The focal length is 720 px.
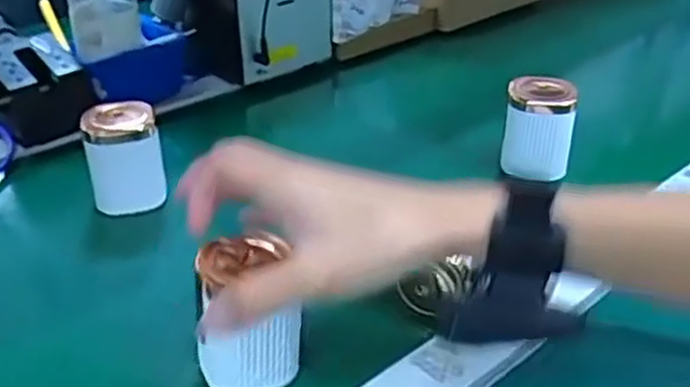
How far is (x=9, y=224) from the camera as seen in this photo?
1.875 ft

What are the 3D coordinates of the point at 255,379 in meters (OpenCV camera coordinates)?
(-0.049, 0.103, 0.406)

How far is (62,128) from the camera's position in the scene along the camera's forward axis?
0.664 metres

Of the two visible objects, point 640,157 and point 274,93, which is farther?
point 640,157

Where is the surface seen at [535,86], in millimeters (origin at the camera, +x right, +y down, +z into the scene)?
(158, -89, 595)

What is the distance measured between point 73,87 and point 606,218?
50.4 cm

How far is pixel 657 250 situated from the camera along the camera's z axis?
0.331m

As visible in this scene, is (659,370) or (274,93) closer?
(659,370)

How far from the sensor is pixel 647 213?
1.095 feet

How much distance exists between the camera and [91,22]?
0.662 meters

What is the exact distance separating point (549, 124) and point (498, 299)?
0.845 feet

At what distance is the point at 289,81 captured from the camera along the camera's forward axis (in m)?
0.782

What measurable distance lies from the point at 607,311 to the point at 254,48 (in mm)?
476

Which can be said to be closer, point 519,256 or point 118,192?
point 519,256

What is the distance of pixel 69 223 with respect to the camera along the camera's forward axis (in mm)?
566

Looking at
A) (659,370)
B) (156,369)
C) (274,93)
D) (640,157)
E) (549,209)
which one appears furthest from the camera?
(640,157)

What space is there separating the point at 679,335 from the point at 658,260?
0.199ft

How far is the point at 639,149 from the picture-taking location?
1.259 metres

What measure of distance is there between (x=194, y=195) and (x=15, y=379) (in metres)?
0.229

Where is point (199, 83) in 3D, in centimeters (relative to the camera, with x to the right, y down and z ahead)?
(-15.4, -11.7, 75.9)

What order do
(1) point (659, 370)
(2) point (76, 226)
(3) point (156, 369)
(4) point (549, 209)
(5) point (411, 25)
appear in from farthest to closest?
(5) point (411, 25), (2) point (76, 226), (3) point (156, 369), (1) point (659, 370), (4) point (549, 209)

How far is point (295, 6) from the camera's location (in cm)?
74.7

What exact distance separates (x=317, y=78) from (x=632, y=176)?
73.7 centimetres
